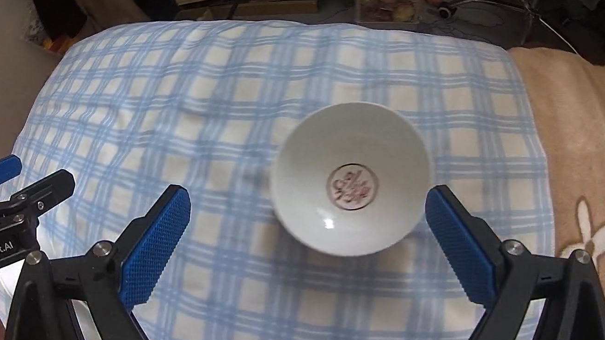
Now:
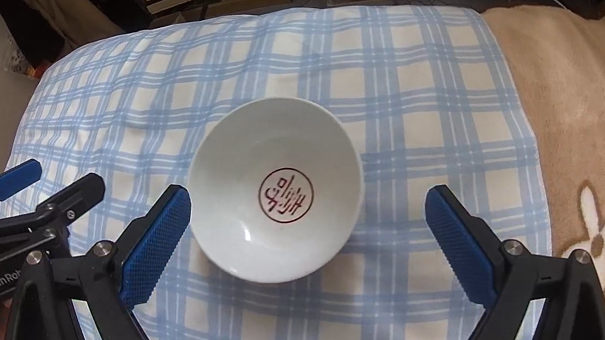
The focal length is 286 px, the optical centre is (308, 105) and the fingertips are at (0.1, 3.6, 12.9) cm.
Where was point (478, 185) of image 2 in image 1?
[503, 189]
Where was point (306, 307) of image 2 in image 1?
[363, 285]
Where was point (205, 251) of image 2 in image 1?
[288, 229]
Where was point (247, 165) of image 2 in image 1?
[318, 158]
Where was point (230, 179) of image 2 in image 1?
[303, 170]
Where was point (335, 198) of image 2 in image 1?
[396, 193]
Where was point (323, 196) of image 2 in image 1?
[385, 190]
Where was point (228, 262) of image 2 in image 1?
[310, 240]
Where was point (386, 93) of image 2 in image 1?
[434, 109]
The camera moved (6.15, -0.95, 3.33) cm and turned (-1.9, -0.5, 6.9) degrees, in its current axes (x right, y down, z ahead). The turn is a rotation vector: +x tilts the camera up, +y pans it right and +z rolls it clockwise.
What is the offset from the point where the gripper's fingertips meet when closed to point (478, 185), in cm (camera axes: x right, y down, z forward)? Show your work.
Match in image 1: (503, 189)
Lens distortion: too large to triangulate
Depth ~ 16.6 cm
Right of the camera ~ 11.7 cm
Down from the camera ~ 5.5 cm
From the fingertips = (right, down, depth) - fingertips = (11.7, 5.5, 16.6) - (0.1, 3.6, 12.9) = (11.6, 1.9, 3.7) cm
Would closing now pinch that exact spot? no
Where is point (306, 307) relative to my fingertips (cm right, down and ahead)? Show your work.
Match in image 1: (363, 285)
Lens distortion: too large to triangulate
Depth ~ 15.6 cm
Right of the camera ~ -0.1 cm
Down from the camera ~ 13.5 cm
From the fingertips = (right, down, depth) - fingertips = (-0.1, 13.5, 15.6) - (0.1, 3.6, 12.9) = (-0.2, 9.9, 2.7) cm
Would closing now pinch that exact spot? no
